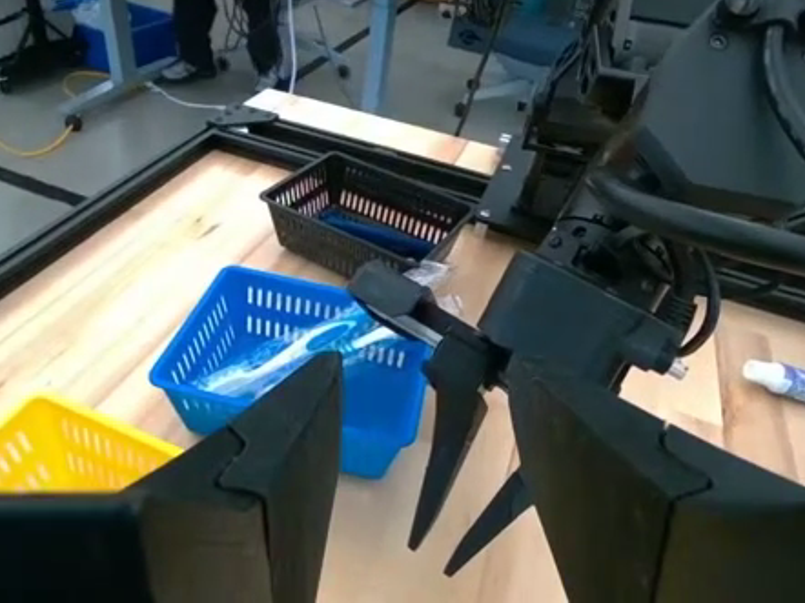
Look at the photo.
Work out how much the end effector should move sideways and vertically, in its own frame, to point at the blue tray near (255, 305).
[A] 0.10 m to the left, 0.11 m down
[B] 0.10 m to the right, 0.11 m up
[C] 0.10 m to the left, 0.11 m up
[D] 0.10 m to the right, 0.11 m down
[A] 0.10 m to the left, 0.11 m down

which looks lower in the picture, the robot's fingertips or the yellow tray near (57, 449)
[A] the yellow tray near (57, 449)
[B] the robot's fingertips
[A] the yellow tray near (57, 449)

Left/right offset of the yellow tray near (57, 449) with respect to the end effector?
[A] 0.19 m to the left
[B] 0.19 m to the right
[A] 0.19 m to the left

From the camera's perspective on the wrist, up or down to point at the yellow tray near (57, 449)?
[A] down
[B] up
[A] down

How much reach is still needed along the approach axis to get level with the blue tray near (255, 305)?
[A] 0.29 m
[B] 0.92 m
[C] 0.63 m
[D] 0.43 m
[A] 0.29 m

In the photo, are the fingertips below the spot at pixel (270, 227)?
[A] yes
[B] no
[A] yes

